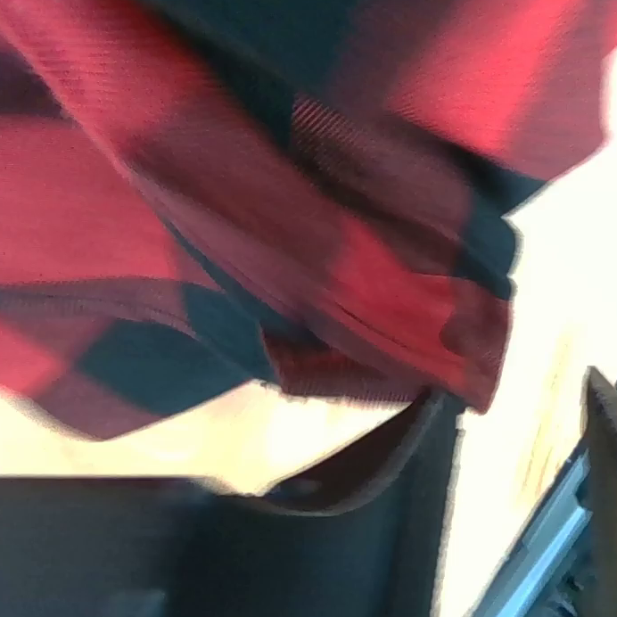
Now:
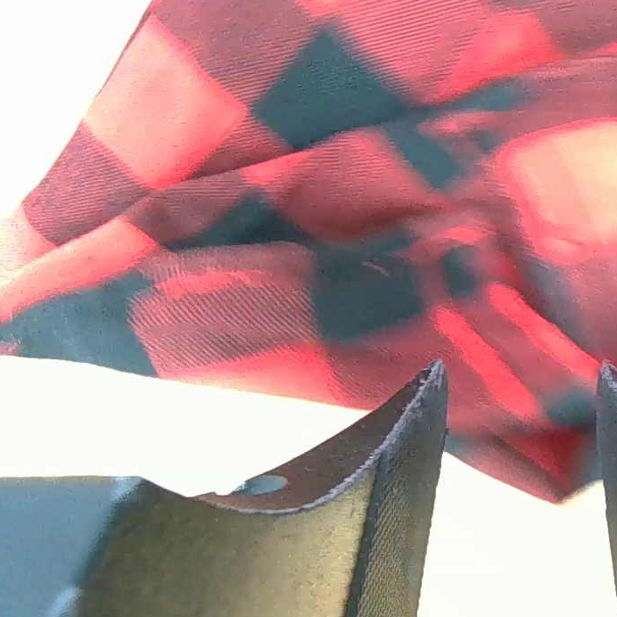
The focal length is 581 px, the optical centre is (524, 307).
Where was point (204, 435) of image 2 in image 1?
out of view
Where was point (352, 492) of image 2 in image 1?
on the gripper
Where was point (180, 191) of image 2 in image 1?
out of view
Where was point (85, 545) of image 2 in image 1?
on the gripper
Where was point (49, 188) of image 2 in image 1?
out of view
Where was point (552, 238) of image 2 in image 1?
out of view
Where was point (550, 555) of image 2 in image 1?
out of view
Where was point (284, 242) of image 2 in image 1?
out of view
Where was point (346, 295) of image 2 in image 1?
out of view
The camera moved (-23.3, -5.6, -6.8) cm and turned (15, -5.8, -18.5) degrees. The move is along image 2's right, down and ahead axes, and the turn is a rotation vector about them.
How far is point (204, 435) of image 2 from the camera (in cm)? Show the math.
Same point in image 1: out of view, so can't triangulate
Depth ≈ 23.8 cm
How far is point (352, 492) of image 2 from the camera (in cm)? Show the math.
Same point in image 1: it moves with the camera, so can't triangulate
Depth ≈ 7.2 cm
